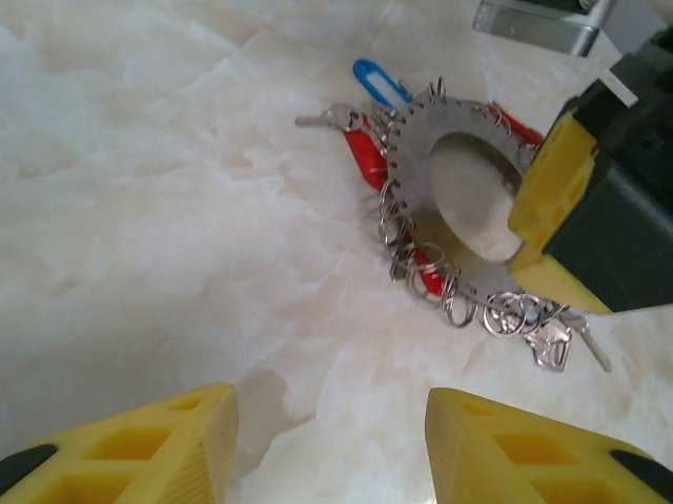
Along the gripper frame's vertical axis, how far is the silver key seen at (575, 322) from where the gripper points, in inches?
down 2.8
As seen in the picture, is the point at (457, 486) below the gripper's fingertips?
yes
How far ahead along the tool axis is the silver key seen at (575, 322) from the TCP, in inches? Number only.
5.2
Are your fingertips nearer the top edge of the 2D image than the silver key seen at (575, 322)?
no
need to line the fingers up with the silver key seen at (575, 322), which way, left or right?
right
